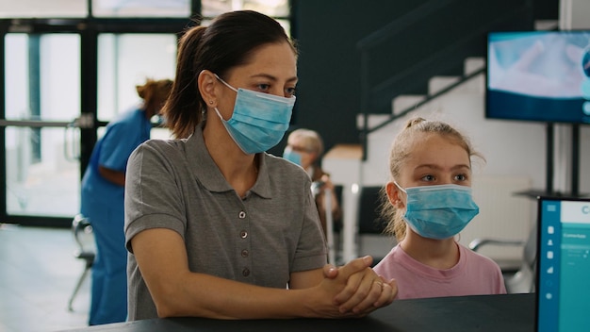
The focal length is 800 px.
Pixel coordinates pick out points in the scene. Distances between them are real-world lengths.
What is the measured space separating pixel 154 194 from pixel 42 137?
22.0ft

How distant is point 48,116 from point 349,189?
3.30m

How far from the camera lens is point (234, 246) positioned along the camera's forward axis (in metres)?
1.51

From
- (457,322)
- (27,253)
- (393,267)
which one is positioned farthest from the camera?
(27,253)

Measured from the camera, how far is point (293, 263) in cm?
159

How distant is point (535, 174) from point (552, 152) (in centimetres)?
28

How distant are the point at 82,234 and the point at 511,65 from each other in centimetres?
429

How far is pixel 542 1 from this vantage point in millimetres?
6707

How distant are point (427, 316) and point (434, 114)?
44.4 inches

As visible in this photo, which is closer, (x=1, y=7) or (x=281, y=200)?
(x=281, y=200)

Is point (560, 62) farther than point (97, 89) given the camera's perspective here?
No

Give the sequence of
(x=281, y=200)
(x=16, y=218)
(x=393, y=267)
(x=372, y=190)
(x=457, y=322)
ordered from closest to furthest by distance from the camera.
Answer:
1. (x=457, y=322)
2. (x=281, y=200)
3. (x=393, y=267)
4. (x=372, y=190)
5. (x=16, y=218)

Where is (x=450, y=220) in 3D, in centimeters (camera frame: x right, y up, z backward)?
(36, -13, -185)

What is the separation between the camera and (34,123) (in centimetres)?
769

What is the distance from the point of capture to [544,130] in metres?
6.42

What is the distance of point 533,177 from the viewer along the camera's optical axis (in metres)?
6.45

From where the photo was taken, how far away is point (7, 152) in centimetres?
779

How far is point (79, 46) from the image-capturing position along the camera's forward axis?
295 inches

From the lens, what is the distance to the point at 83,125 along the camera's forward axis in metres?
7.46

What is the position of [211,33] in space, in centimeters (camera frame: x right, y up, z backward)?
(-17, 26, -157)

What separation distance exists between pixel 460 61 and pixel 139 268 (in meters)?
5.64

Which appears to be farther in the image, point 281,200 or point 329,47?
point 329,47

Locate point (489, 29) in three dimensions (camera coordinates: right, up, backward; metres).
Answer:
(1.66, 1.16, -6.77)
